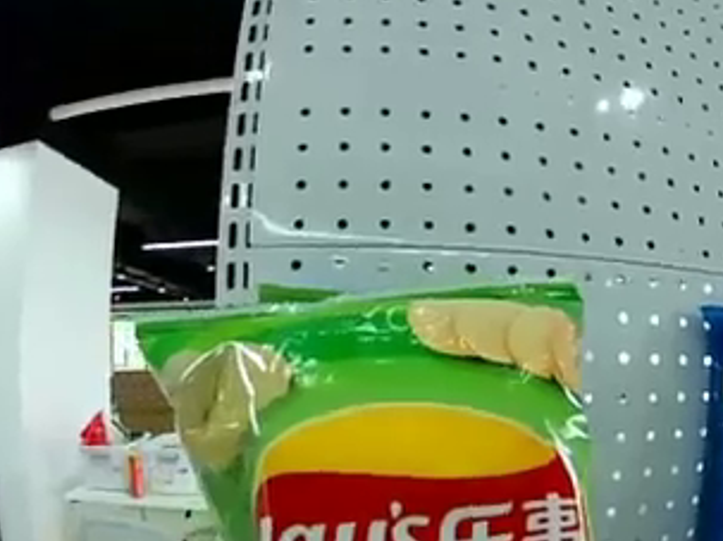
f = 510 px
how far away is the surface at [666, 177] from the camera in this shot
30.5 centimeters

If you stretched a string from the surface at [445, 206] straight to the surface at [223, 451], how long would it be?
22.5 centimeters

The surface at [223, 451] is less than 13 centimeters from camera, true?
yep

